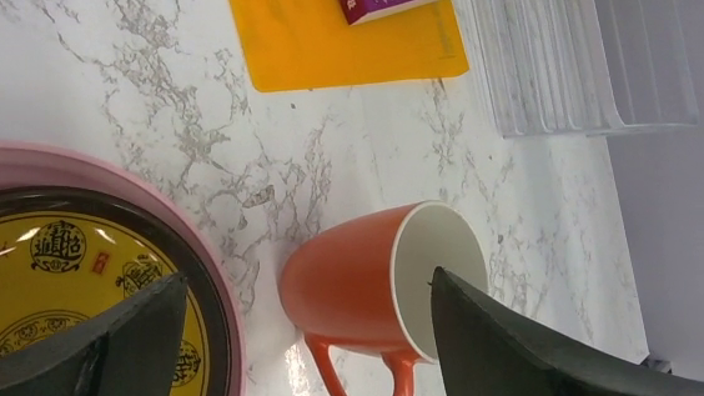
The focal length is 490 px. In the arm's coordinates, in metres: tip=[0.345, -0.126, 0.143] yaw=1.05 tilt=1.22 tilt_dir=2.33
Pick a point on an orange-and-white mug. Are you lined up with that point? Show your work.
Orange-and-white mug: pixel (356, 291)
Spot straight below the gripper: (149, 306)
Offset right in the picture ≈ 0.074 m
Offset up in the picture ≈ 0.006 m
Picture right, in the arm's axes = (cos(yaw), sin(yaw)) = (cos(1.05), sin(1.05)) = (0.498, 0.867)
Picture up, in the arm's axes = (-sin(yaw), cos(yaw)) = (-0.867, 0.498)
Move = offset right · picture right + offset up · picture up = 0.074 · (0.498, 0.867) + 0.006 · (-0.867, 0.498) = (0.032, 0.067) m
New position = tip + move = (0.345, -0.126) + (0.032, 0.067) = (0.377, -0.059) m
Distance to move = √(0.032² + 0.067²) = 0.074 m
Lined up (within 0.02 m)? 0.074 ≥ 0.02, so no
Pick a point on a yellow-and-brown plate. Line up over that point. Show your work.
Yellow-and-brown plate: pixel (9, 269)
Spot straight below the gripper: (149, 306)
Offset right in the picture ≈ -0.067 m
Offset up in the picture ≈ 0.011 m
Picture right, in the arm's axes = (cos(yaw), sin(yaw)) = (cos(1.05), sin(1.05)) = (0.498, 0.867)
Picture up, in the arm's axes = (-sin(yaw), cos(yaw)) = (-0.867, 0.498)
Move = offset right · picture right + offset up · picture up = -0.067 · (0.498, 0.867) + 0.011 · (-0.867, 0.498) = (-0.043, -0.053) m
New position = tip + move = (0.345, -0.126) + (-0.043, -0.053) = (0.302, -0.179) m
Distance to move = √((-0.043)² + (-0.053)²) = 0.068 m
Lined up before moving (within 0.02 m)? 0.068 ≥ 0.02, so no
